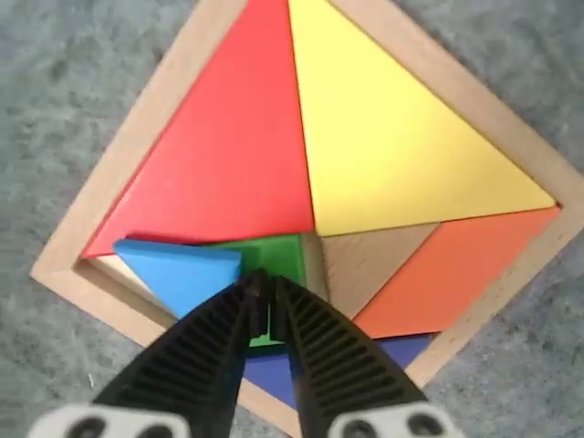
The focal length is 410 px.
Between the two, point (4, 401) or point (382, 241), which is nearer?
point (382, 241)

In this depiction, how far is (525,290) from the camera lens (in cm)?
13.3

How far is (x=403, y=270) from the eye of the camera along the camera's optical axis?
124 mm

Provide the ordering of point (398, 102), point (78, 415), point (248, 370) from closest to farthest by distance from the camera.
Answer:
point (78, 415), point (398, 102), point (248, 370)

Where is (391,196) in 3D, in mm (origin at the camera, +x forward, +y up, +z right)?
(117, 6, 26)

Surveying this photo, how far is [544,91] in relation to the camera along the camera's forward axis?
0.12 meters

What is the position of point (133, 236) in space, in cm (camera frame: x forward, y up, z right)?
(12.1, -0.5, -4.9)

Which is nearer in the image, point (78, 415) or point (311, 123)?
point (78, 415)

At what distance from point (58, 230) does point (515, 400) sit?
159mm

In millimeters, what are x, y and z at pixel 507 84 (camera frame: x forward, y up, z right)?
(116, 38, 58)

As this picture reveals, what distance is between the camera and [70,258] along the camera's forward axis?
0.12m

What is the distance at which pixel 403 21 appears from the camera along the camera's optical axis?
10.5 cm

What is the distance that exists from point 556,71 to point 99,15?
0.414 feet

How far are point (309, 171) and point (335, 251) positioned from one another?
0.084 ft

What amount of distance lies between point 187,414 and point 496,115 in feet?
0.34

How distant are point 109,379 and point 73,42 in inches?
4.20

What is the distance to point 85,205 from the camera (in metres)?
0.12

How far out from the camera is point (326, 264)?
12.5cm

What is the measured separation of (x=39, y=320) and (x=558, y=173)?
6.47 inches

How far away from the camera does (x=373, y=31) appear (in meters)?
0.10

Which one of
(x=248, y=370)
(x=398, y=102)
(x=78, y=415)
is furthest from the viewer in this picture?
(x=248, y=370)

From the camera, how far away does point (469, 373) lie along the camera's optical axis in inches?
5.59
